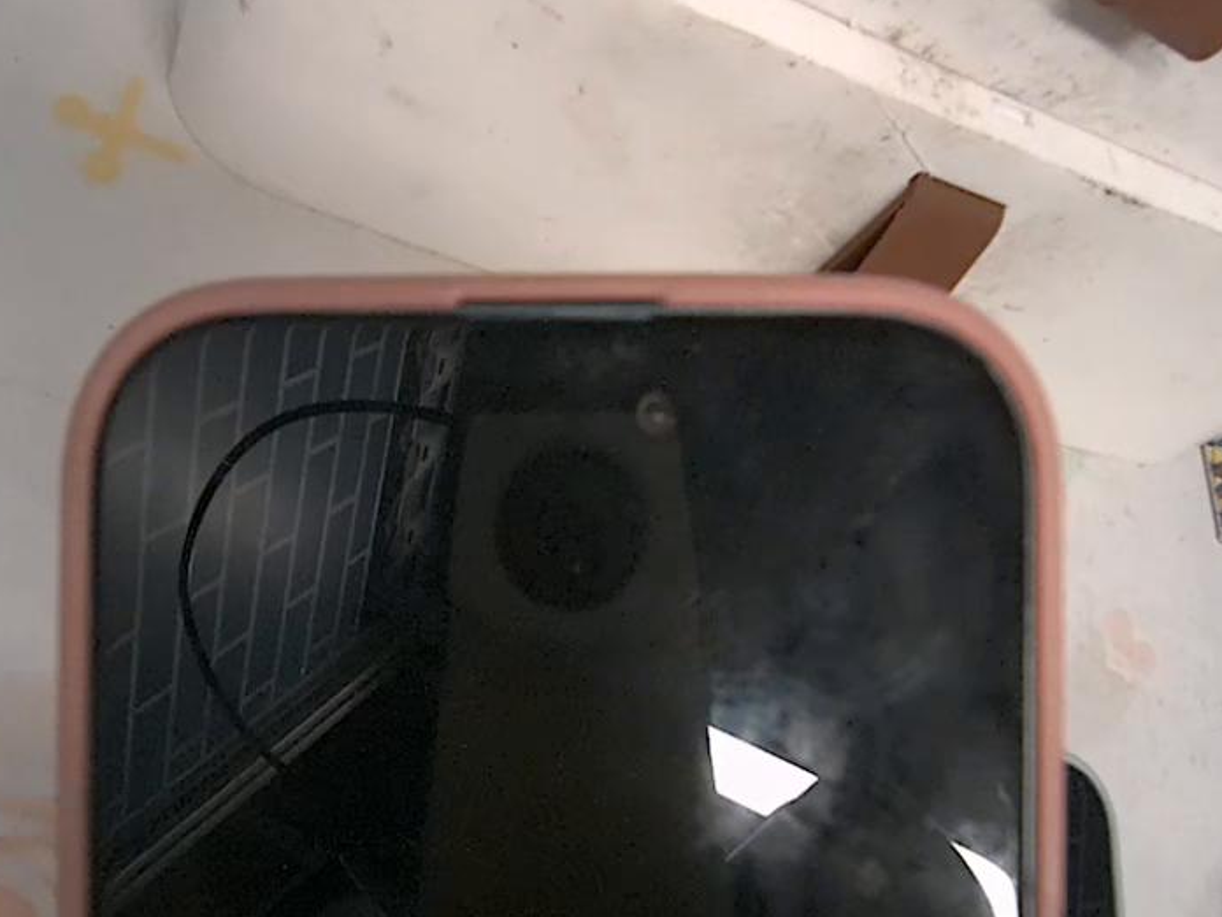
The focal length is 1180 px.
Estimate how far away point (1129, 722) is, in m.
0.276
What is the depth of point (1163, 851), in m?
0.268
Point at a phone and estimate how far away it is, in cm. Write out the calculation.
Position in the image: (564, 784)
Opposite edges: (71, 881), (1058, 876)
Apparent span = sqrt((1058 - 71)^2 + (881 - 876)^2) = 987 px
Actual span ≈ 6.9 cm
Distance from the camera = focal length * actual span / apparent span = 1180 * 6.9 / 987 = 8.2 cm
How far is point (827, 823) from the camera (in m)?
0.083
